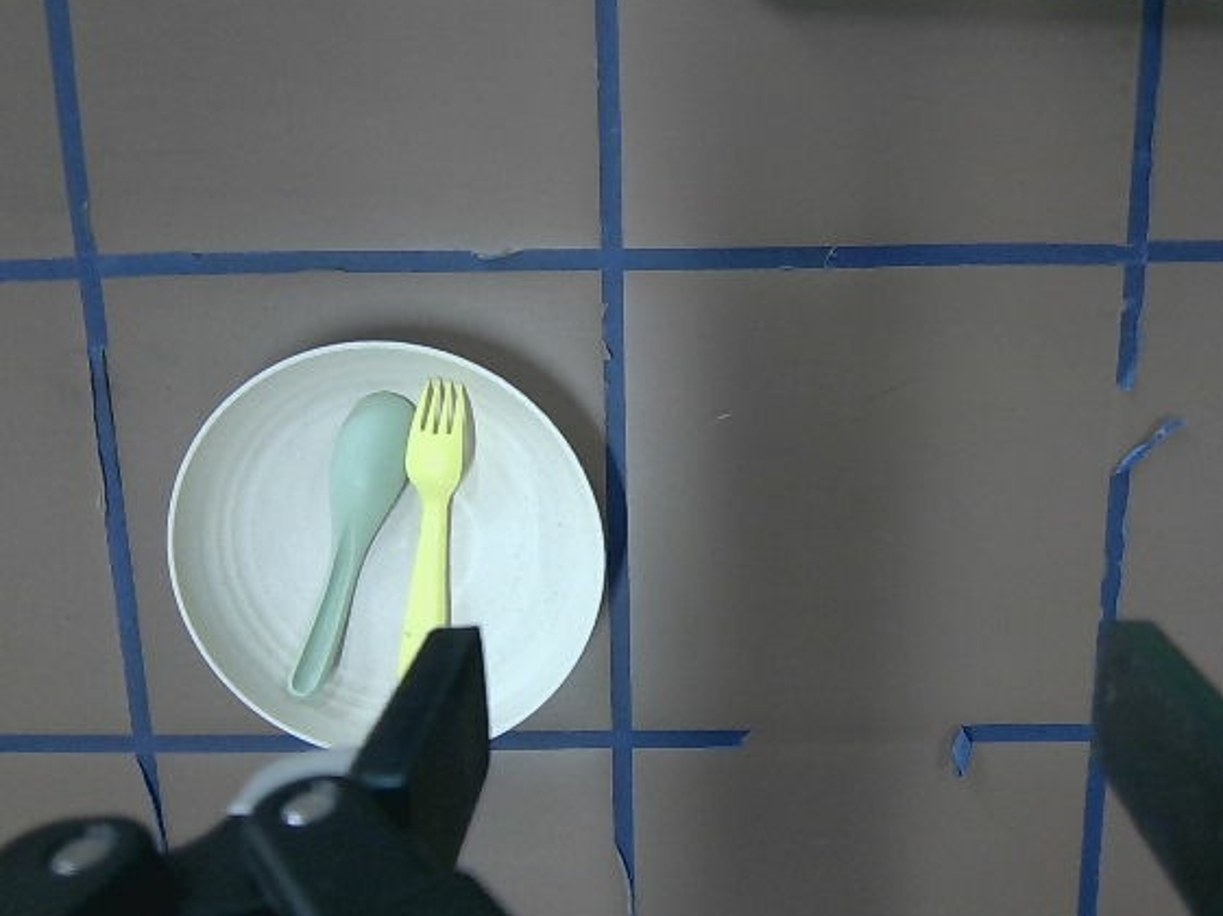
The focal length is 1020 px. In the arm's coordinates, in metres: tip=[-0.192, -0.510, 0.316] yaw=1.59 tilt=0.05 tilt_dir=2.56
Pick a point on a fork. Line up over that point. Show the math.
Fork: pixel (443, 424)
Spot straight below the gripper: (737, 374)
Error right in the image: about -0.135 m
Error up in the image: about -0.018 m
Image right, in the arm's axes = (cos(yaw), sin(yaw)) = (cos(1.59), sin(1.59)) = (-0.019, 1.000)
Image up, in the arm's axes = (-sin(yaw), cos(yaw)) = (-1.000, -0.019)
Move = error right * image right + error up * image up = -0.135 * (-0.019, 1.000) + (-0.018) * (-1.000, -0.019) = (0.021, -0.135) m
Target = tip + move = (-0.192, -0.510) + (0.021, -0.135) = (-0.171, -0.645) m
Length of the move = sqrt(0.021^2 + (-0.135)^2) = 0.137 m
Lined up already (within 0.02 m)? 0.137 >= 0.02, so no
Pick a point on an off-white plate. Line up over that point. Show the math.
Off-white plate: pixel (249, 504)
Spot straight below the gripper: (737, 374)
Error right in the image: about -0.231 m
Error up in the image: about -0.057 m
Image right, in the arm's axes = (cos(yaw), sin(yaw)) = (cos(1.59), sin(1.59)) = (-0.019, 1.000)
Image up, in the arm's axes = (-sin(yaw), cos(yaw)) = (-1.000, -0.019)
Move = error right * image right + error up * image up = -0.231 * (-0.019, 1.000) + (-0.057) * (-1.000, -0.019) = (0.061, -0.230) m
Target = tip + move = (-0.192, -0.510) + (0.061, -0.230) = (-0.131, -0.740) m
Length of the move = sqrt(0.061^2 + (-0.230)^2) = 0.238 m
Lined up already (within 0.02 m)? 0.238 >= 0.02, so no
